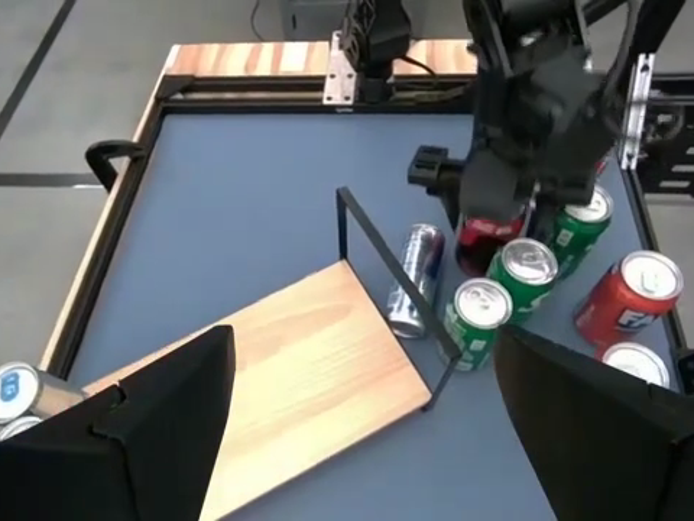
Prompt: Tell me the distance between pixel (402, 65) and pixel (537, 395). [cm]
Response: They're about 80.8 cm apart.

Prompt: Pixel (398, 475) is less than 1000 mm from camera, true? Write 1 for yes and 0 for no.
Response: 1

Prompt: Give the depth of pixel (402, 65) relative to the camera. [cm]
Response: Approximately 81.1 cm.

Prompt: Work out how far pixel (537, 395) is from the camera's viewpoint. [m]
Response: Looks like 0.091 m.

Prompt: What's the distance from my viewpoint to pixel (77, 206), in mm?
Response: It's roughly 1668 mm from the lens.

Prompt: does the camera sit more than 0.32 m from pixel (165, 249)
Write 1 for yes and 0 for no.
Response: 1

